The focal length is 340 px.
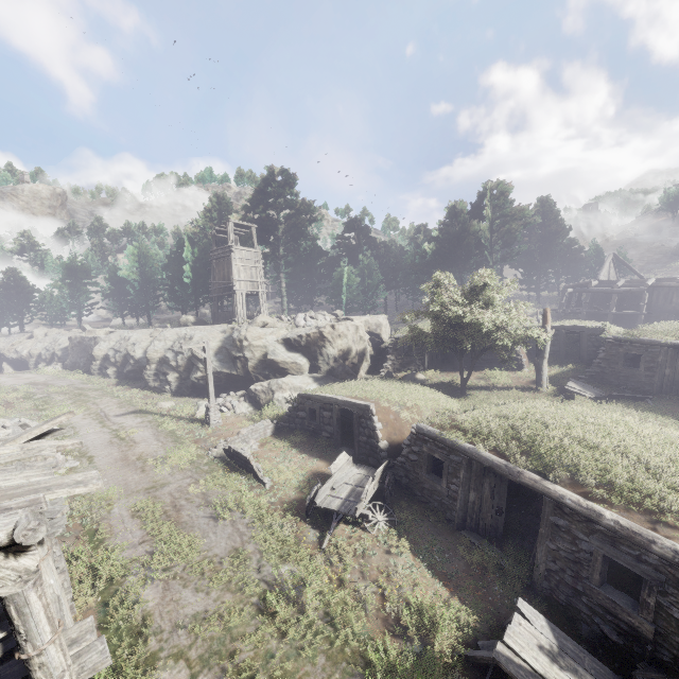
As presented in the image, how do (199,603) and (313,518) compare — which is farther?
(313,518)

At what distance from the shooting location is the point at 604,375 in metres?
19.7

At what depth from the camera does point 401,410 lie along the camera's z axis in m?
15.4

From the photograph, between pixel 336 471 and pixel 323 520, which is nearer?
pixel 323 520

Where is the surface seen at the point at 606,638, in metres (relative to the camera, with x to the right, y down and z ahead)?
(5.94, 6.65, 7.56)

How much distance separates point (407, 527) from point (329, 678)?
15.9ft

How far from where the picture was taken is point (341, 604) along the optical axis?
8039 millimetres

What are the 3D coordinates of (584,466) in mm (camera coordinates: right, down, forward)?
(6342, 3288, 8805)

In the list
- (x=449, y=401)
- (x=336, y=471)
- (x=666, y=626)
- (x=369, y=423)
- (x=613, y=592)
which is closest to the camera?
(x=666, y=626)

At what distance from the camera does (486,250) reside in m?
34.9

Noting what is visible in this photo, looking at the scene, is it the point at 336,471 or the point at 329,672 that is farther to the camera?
the point at 336,471

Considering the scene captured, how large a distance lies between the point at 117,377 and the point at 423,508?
2998 centimetres

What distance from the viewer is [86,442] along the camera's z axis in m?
16.7

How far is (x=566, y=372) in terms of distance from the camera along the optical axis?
2136 cm

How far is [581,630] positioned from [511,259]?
31777mm

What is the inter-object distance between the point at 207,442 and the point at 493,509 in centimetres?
1319

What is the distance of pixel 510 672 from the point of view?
6.47 m

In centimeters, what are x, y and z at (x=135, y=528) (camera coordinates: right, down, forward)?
(-654, 606, 1087)

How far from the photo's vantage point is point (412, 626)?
7867 millimetres

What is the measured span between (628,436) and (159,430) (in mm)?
20037

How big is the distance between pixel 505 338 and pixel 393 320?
29.6m

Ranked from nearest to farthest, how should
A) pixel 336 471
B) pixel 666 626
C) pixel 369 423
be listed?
pixel 666 626, pixel 336 471, pixel 369 423

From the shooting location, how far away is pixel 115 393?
25.5 metres
